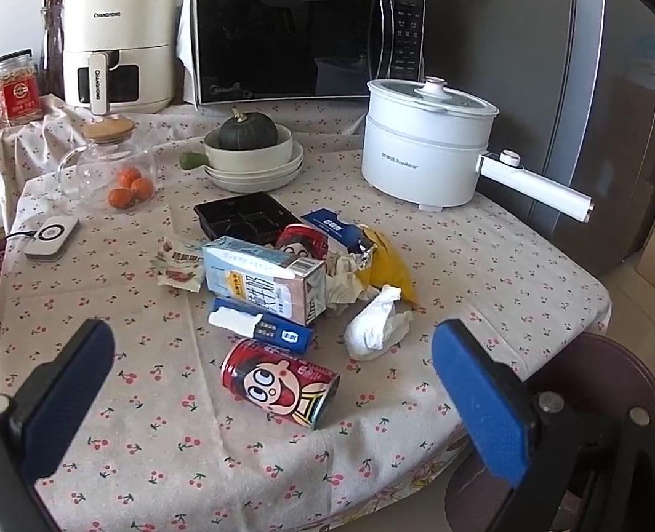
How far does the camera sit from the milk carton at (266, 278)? From where the picture was taken, the milk carton at (266, 278) is about 310 millimeters away.
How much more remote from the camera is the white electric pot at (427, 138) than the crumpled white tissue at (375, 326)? Measured from the camera, the white electric pot at (427, 138) sits behind the crumpled white tissue at (375, 326) by 198 millimeters.
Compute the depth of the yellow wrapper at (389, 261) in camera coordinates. In this image, the depth of the yellow wrapper at (389, 261) is roughly 410 millimeters.
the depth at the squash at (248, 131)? As far as I can tell, the squash at (248, 131) is 561 millimeters from the camera.
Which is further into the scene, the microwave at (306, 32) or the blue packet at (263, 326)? Between the microwave at (306, 32) and the blue packet at (263, 326), the greater distance from the camera belongs to the microwave.
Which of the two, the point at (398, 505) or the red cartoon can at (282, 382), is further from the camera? Looking at the point at (398, 505) and the red cartoon can at (282, 382), the one further back is the point at (398, 505).
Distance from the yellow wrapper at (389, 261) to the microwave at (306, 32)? The straight-line distance between the microwave at (306, 32) and the yellow wrapper at (389, 261) is 442 millimeters.
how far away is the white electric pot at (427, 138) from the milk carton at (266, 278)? The milk carton at (266, 278) and the white electric pot at (427, 138) sit about 356 millimeters from each other.
